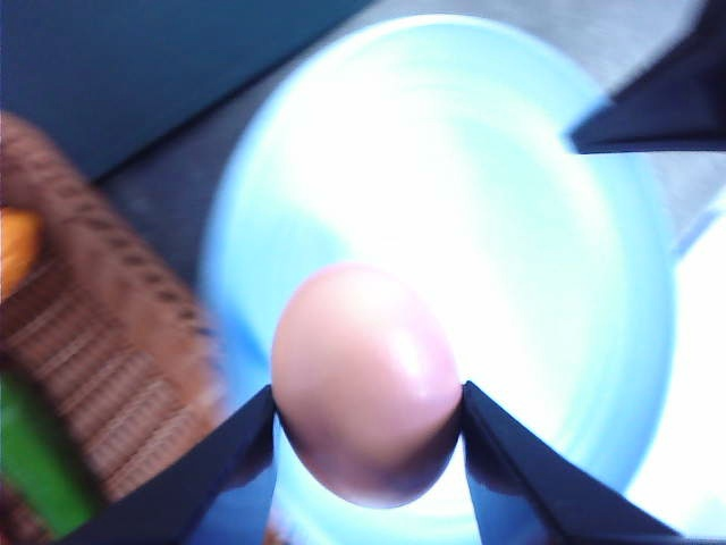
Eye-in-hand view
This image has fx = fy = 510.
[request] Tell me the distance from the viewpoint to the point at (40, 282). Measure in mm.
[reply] 269 millimetres
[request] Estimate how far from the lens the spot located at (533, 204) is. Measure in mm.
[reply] 231 millimetres
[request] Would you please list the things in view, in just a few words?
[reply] Egg, light blue dish, brown basket, green and orange items, gripper fingers
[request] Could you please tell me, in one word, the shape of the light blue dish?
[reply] Round
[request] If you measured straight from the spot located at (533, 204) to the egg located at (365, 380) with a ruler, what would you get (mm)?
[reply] 157 millimetres
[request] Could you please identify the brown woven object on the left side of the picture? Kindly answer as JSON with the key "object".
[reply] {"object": "basket"}
